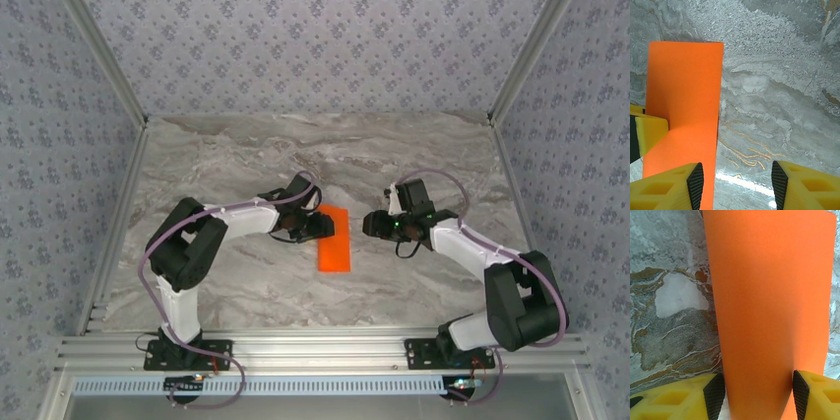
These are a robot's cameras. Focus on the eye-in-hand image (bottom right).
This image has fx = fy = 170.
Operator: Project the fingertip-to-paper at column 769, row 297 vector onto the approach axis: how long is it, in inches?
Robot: 0.3 in
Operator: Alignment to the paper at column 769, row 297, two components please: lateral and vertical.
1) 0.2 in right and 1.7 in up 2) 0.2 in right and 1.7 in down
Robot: 1)
